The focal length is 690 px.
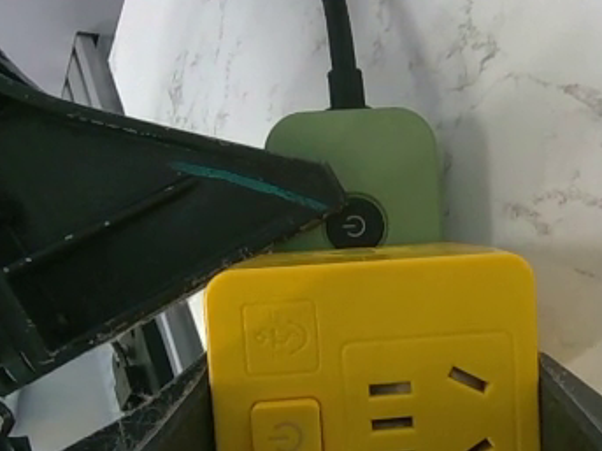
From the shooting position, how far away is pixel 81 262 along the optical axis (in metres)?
0.171

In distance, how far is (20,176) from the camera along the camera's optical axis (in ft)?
0.565

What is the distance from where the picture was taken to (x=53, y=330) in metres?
0.165

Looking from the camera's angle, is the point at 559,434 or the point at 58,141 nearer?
the point at 559,434

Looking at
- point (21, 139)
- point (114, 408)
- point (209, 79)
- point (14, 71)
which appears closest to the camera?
point (21, 139)

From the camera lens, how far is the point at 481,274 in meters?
0.117

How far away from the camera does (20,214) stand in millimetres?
172

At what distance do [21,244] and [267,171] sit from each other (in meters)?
0.060

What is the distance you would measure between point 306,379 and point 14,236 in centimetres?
8.9

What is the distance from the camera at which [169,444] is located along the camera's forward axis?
9.7 cm

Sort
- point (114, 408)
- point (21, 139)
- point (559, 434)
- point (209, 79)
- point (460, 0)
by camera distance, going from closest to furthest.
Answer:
point (559, 434) → point (21, 139) → point (460, 0) → point (209, 79) → point (114, 408)

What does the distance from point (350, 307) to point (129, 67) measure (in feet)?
1.148

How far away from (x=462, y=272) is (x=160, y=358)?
308 millimetres

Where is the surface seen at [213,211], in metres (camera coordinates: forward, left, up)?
(0.175, 0.021, 0.003)

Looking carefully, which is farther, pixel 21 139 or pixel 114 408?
pixel 114 408

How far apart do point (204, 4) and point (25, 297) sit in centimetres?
21.3

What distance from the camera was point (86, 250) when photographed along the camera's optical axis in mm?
172

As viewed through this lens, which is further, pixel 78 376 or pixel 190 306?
pixel 78 376

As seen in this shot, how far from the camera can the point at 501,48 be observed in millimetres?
181

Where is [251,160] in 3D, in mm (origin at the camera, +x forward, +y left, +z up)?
(176, 12, 16)

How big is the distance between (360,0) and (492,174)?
84mm

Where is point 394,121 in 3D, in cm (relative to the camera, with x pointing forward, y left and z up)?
(18.1, -2.5, 2.7)

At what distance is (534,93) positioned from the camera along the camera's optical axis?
0.563ft
